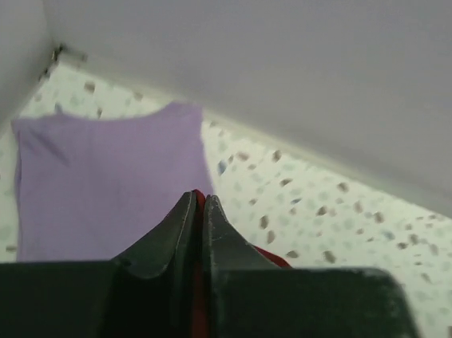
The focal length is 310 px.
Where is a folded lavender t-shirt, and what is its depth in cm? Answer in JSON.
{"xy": [101, 187], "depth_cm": 39.1}
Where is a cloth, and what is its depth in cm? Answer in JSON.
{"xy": [199, 198], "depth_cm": 13.3}
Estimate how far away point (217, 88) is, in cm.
50.2
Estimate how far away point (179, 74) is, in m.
0.499
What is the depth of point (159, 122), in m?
0.454
